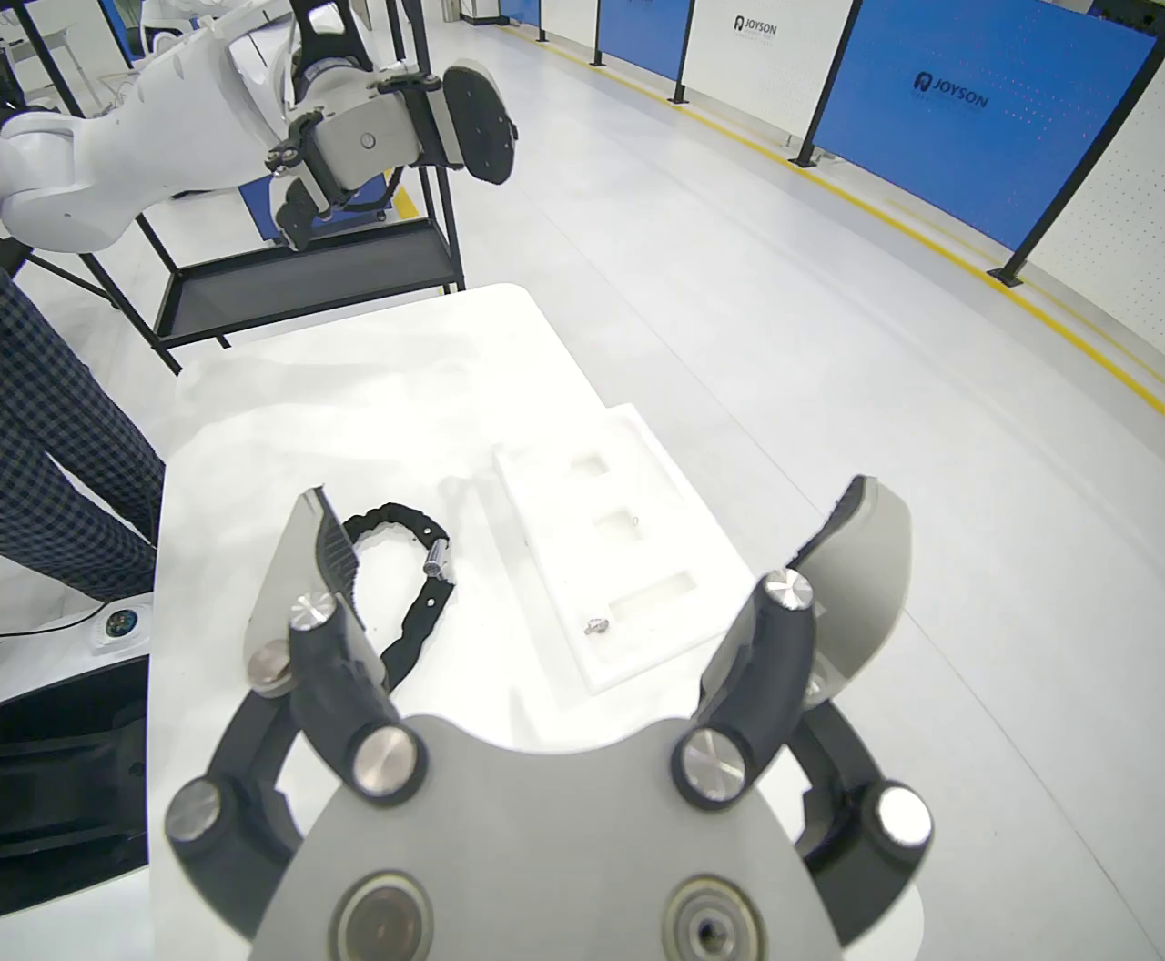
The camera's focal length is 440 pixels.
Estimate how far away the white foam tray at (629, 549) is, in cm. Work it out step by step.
Actual size ≈ 29.5 cm
Edge pixels: (582, 422), (678, 655)
Apparent size = √((678 − 582)² + (655 − 422)²) = 252 px
Depth = focal length × actual size / apparent size = 440 × 29.5 / 252 = 51.5 cm
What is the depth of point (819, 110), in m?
2.131
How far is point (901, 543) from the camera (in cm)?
8.3
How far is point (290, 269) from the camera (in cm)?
113.6
